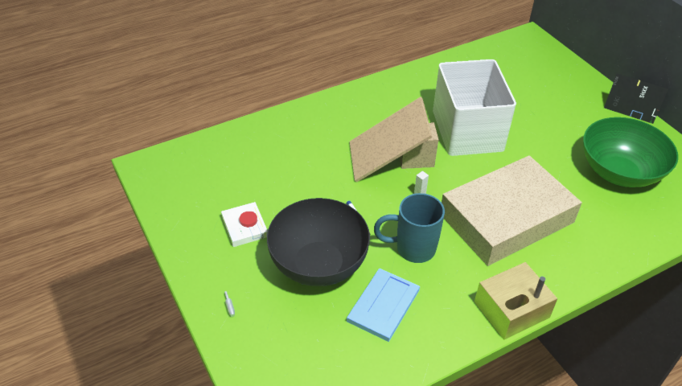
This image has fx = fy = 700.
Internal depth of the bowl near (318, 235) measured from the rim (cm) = 6.4
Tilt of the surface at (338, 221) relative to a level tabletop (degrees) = 55
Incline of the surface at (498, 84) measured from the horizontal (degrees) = 90
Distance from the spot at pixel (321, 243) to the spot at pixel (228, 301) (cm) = 19.1
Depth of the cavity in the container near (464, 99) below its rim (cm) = 11.2
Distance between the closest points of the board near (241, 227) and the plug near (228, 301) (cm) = 9.6
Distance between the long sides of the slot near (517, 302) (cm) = 1.8
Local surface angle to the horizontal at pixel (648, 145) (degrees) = 55
